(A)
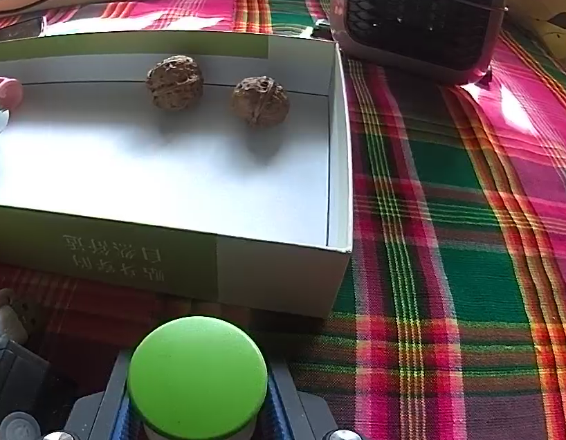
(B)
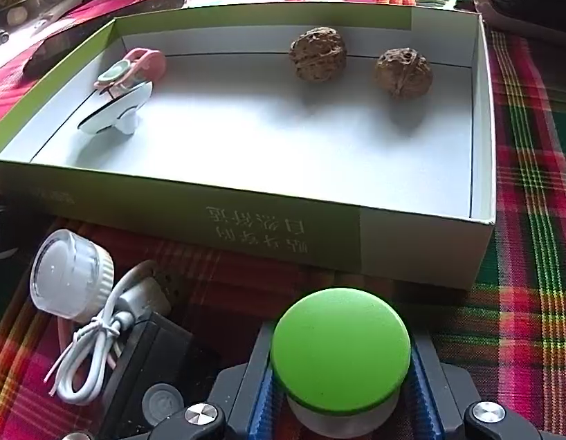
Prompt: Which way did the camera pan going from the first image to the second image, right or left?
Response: left

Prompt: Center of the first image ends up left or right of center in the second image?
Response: right

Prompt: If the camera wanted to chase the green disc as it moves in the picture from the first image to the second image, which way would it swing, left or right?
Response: right

